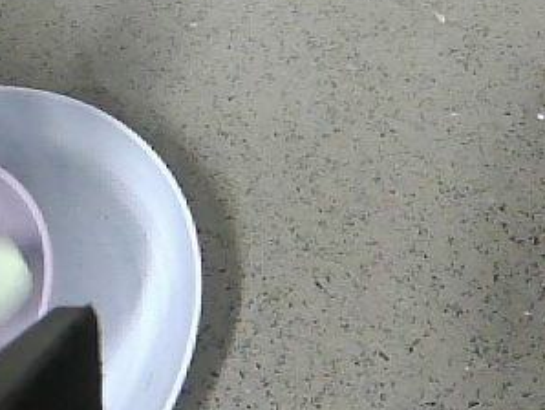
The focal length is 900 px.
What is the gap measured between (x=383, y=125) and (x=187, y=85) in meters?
0.10

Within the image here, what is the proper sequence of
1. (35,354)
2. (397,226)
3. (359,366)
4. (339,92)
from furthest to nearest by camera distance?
(339,92) → (397,226) → (359,366) → (35,354)

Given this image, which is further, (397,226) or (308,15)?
(308,15)

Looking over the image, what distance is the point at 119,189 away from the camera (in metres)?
0.41

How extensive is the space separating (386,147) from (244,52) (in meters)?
0.10

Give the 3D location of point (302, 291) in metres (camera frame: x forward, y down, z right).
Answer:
(0.392, 0.038, 0.013)

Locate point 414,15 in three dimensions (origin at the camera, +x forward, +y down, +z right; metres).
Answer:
(0.463, -0.099, 0.074)

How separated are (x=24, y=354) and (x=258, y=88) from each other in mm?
357

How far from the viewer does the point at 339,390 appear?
36.7cm

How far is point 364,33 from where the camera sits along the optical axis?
0.46 m

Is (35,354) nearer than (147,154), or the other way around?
(35,354)

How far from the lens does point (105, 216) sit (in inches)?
16.30

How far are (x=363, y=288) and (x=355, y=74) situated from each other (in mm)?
118

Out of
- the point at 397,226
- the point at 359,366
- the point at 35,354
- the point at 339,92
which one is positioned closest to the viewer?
the point at 35,354

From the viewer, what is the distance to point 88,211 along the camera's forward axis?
1.366ft

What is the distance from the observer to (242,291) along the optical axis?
0.40m

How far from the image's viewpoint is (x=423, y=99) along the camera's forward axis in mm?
435

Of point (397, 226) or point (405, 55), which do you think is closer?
point (397, 226)

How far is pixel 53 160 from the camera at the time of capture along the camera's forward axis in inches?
16.86

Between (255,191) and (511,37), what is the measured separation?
0.502ft

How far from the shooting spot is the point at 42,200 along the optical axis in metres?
0.42

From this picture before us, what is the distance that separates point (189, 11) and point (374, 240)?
171 mm

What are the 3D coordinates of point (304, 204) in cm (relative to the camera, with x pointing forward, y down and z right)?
(41.4, 0.0, 1.5)
